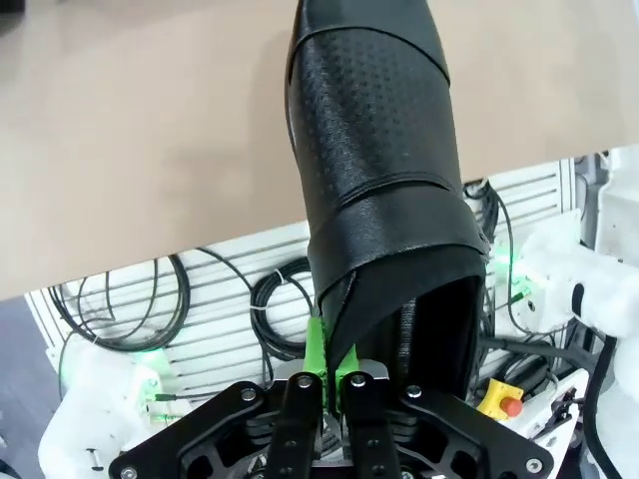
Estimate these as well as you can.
<question>Tell me which of the surface at (561, 105) and the surface at (611, 177) is more distant from the lens.</question>
<answer>Of the surface at (561, 105) and the surface at (611, 177), the more remote from the camera is the surface at (611, 177).</answer>
<question>Which of the surface at (586, 26) and the surface at (558, 420) is the camera farther from?</question>
<answer>Seen from the camera, of the surface at (586, 26) and the surface at (558, 420) the further one is the surface at (558, 420).</answer>
<question>Now find how far the surface at (561, 105) is from the surface at (558, 420). Measure in millimetres.</question>
<answer>distance from the surface at (558, 420) to the surface at (561, 105) is roughly 741 millimetres</answer>
<question>What's the camera depth reading for the surface at (398, 97), in millimetres?</question>
<answer>Looking through the camera, the surface at (398, 97) is about 124 millimetres away.</answer>
